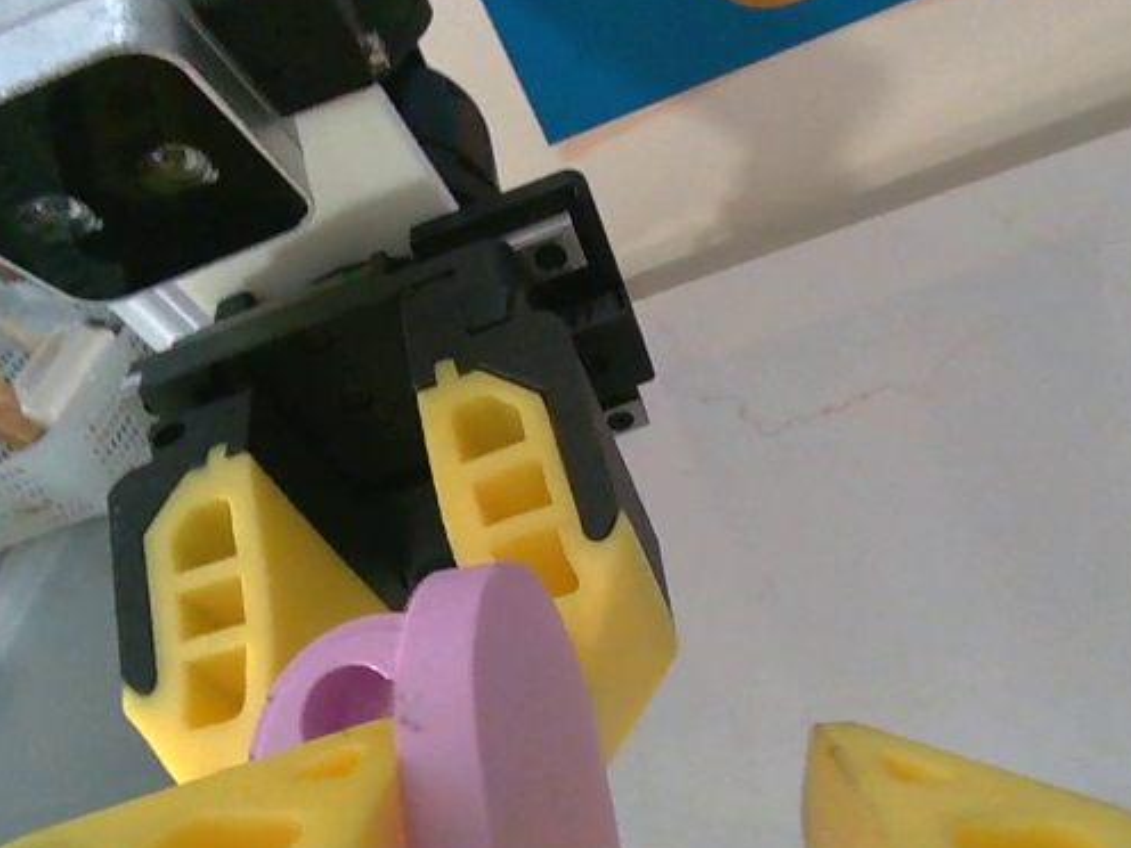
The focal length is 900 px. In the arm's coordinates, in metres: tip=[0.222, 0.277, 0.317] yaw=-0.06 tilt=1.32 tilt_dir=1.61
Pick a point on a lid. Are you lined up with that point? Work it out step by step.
Lid: pixel (505, 787)
Going straight down, the gripper lands: below the picture
Error right in the picture ~ -0.007 m
Error up in the picture ~ -0.007 m (as if seen from straight overhead; perspective puts the point's pixel above the landing spot)
Picture right, in the arm's axes = (cos(yaw), sin(yaw)) = (cos(-0.06), sin(-0.06)) = (0.998, -0.060)
Picture up, in the arm's axes = (-sin(yaw), cos(yaw)) = (0.060, 0.998)
Move = error right * picture right + error up * picture up = -0.007 * (0.998, -0.060) + (-0.007) * (0.060, 0.998) = (-0.007, -0.007) m
New position = tip + move = (0.222, 0.277) + (-0.007, -0.007) = (0.215, 0.270) m
Length of the move = sqrt((-0.007)**2 + (-0.007)**2) = 0.010 m
Lined up (within 0.02 m)? 0.010 < 0.02, so yes
